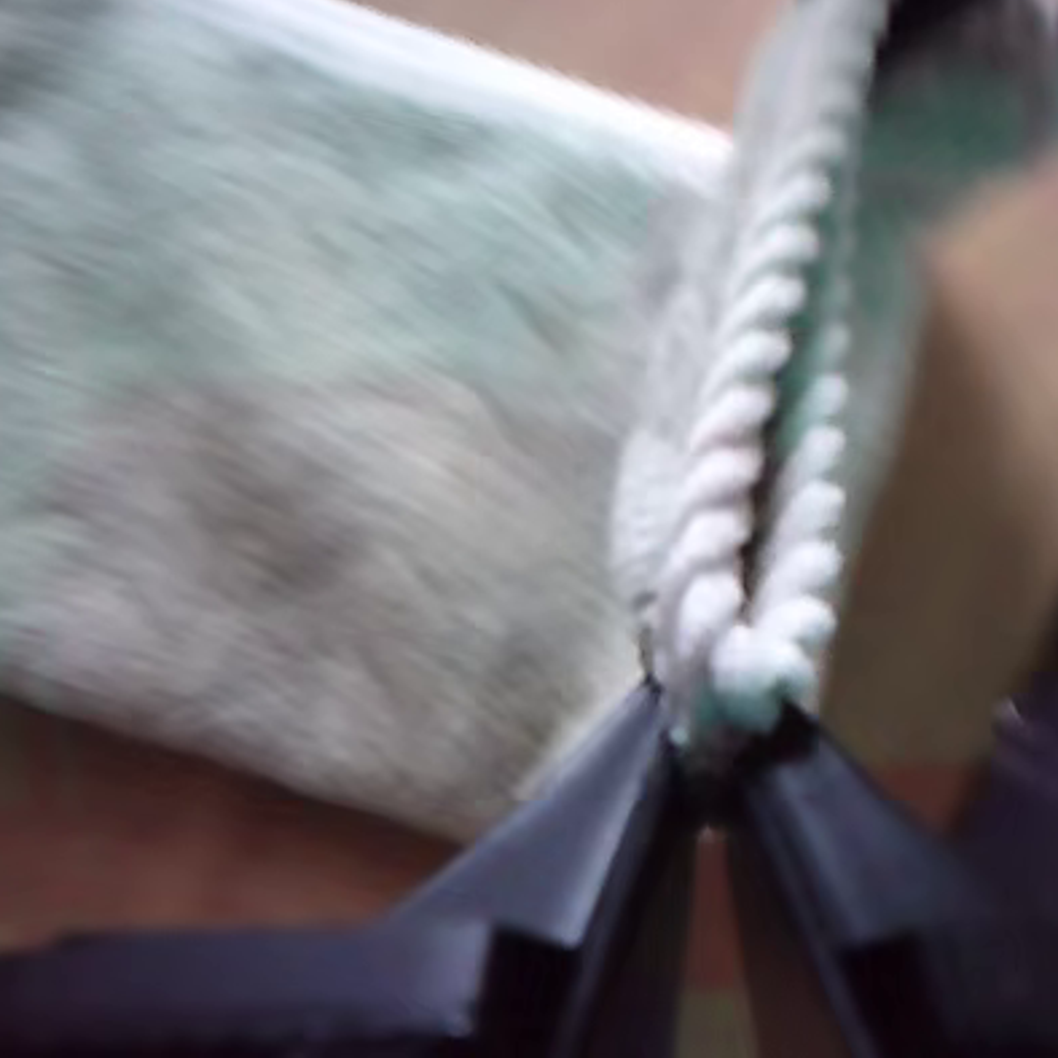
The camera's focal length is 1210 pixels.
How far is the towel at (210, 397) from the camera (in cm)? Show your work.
Real size ≈ 13.5 cm
Opposite edges: (105, 723), (338, 3)
Size in pixels = √((338 - 105)² + (723 - 3)²) = 757 px
Depth = focal length × real size / size in pixels = 1210 × 13.5 / 757 = 21.6 cm
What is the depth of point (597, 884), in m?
0.084
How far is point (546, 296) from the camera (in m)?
0.214
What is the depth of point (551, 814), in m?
0.095
